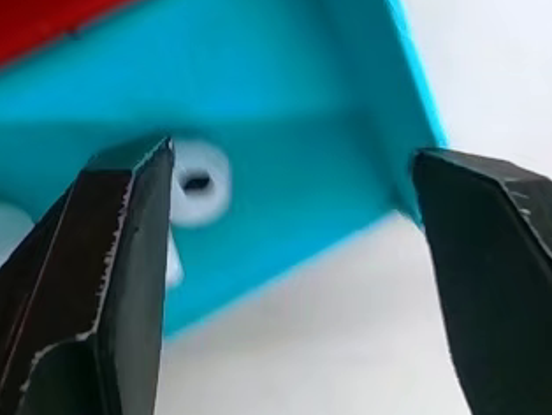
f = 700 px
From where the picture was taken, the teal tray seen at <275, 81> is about 12.1cm away.
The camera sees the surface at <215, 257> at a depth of 13.5cm.
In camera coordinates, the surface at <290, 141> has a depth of 12.8cm.
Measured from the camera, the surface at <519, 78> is 14.0cm away.
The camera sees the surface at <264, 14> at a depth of 11.4cm.
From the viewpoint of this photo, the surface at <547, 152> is 15.1cm away.
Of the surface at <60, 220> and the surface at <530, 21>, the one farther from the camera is the surface at <530, 21>.
